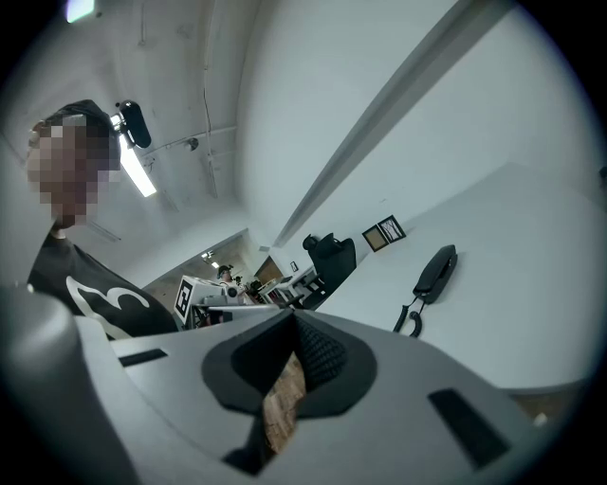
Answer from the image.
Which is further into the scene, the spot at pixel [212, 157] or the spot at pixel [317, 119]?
The spot at pixel [212, 157]

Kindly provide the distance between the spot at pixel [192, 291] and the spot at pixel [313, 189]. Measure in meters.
Around 1.31 m

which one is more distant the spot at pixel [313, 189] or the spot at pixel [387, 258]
The spot at pixel [313, 189]

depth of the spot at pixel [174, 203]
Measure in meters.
Around 2.11 m

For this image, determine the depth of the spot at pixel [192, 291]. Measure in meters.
Around 0.18 m

